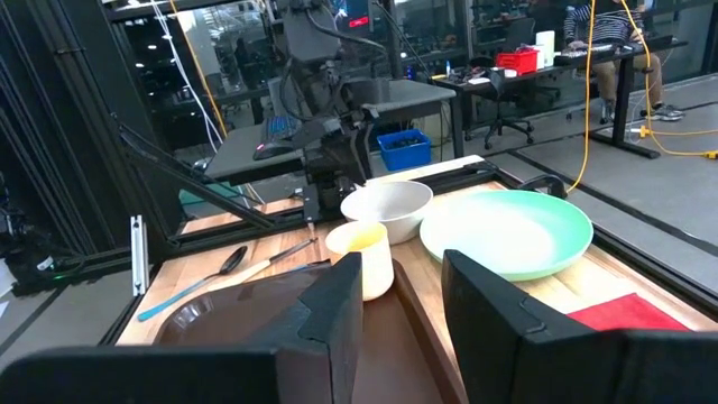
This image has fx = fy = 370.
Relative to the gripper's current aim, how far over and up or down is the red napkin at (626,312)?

Right: 28.2 centimeters, down: 20.2 centimeters

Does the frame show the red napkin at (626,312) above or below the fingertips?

Below

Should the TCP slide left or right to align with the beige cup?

Left

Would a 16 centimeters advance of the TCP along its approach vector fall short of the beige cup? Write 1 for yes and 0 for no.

1

